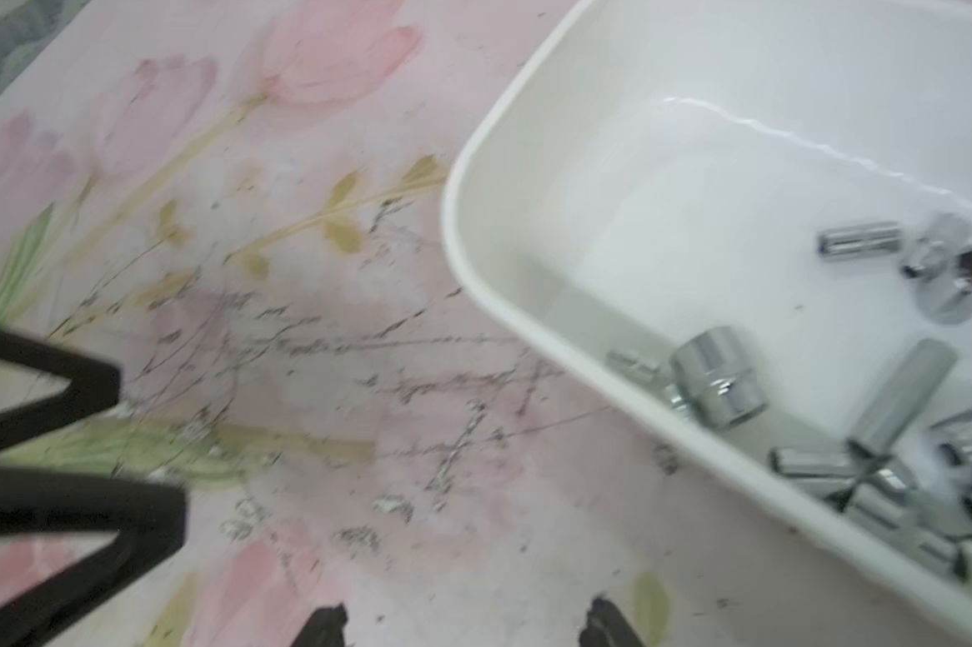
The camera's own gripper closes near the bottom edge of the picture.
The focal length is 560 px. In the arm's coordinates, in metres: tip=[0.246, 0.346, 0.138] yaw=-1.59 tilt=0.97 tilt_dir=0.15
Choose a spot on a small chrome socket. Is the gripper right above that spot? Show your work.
Small chrome socket: pixel (955, 292)
Where the gripper would land: (538, 635)
Error right in the image ~ 0.157 m
Error up in the image ~ 0.104 m
Image right, in the arm's axes = (cos(yaw), sin(yaw)) = (cos(-1.59), sin(-1.59)) = (-0.019, -1.000)
Image up, in the arm's axes = (-sin(yaw), cos(yaw)) = (1.000, -0.019)
Move = error right * image right + error up * image up = 0.157 * (-0.019, -1.000) + 0.104 * (1.000, -0.019) = (0.101, -0.159) m
Goal = tip + move = (0.246, 0.346) + (0.101, -0.159) = (0.347, 0.187) m
Distance to move = sqrt(0.101**2 + (-0.159)**2) = 0.188 m
Lined up (within 0.02 m)? 0.188 >= 0.02, so no
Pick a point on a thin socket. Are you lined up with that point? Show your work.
Thin socket: pixel (922, 372)
Where the gripper would land: (538, 635)
Error right in the image ~ 0.140 m
Error up in the image ~ 0.078 m
Image right, in the arm's axes = (cos(yaw), sin(yaw)) = (cos(-1.59), sin(-1.59)) = (-0.019, -1.000)
Image up, in the arm's axes = (-sin(yaw), cos(yaw)) = (1.000, -0.019)
Move = error right * image right + error up * image up = 0.140 * (-0.019, -1.000) + 0.078 * (1.000, -0.019) = (0.075, -0.141) m
Goal = tip + move = (0.246, 0.346) + (0.075, -0.141) = (0.321, 0.205) m
Distance to move = sqrt(0.075**2 + (-0.141)**2) = 0.160 m
Lined up (within 0.02 m)? 0.160 >= 0.02, so no
